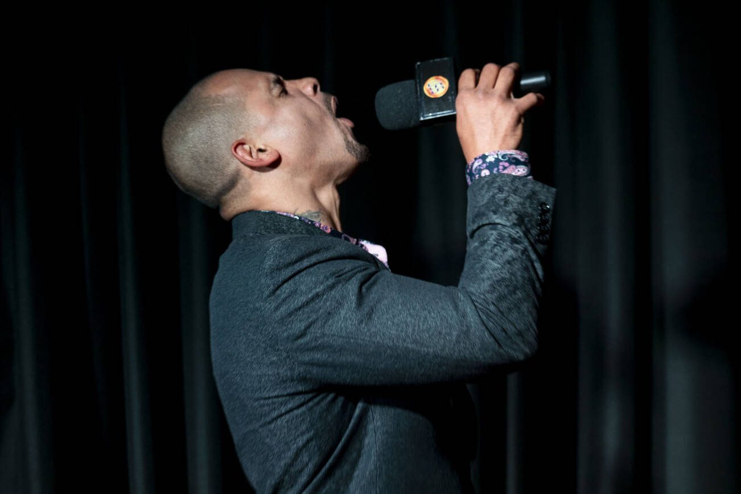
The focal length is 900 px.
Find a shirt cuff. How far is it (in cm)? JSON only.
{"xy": [498, 164], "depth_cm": 101.3}
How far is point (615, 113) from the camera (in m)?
1.465
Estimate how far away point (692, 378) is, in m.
1.384
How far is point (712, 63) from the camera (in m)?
1.390
